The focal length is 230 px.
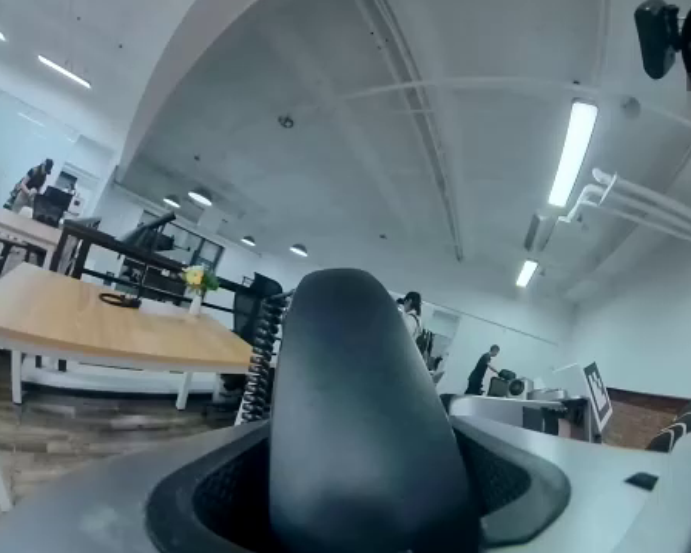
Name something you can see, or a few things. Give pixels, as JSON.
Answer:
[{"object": "handset", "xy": [358, 439]}]

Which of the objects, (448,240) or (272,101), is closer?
(272,101)

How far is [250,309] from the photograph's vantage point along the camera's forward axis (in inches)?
67.01

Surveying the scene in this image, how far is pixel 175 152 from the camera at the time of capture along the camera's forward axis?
416.2cm

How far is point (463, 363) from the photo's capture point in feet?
14.74

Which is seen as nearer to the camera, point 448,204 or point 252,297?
point 252,297

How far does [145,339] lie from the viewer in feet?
2.30

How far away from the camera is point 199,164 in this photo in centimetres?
457.3

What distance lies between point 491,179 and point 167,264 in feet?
11.83

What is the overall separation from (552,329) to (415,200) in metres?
4.07

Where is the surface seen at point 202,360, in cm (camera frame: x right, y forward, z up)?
(-54.4, 77.2, -30.4)

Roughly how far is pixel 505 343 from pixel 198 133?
7.33 meters

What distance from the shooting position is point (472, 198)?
323.7 cm

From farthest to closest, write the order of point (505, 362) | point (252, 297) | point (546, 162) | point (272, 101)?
point (505, 362) > point (272, 101) > point (546, 162) > point (252, 297)

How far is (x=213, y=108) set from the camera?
3014 mm

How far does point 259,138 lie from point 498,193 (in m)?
3.79

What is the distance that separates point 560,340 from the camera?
147.12 inches

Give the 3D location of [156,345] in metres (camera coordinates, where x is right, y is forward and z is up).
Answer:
(-0.691, 0.698, -0.229)
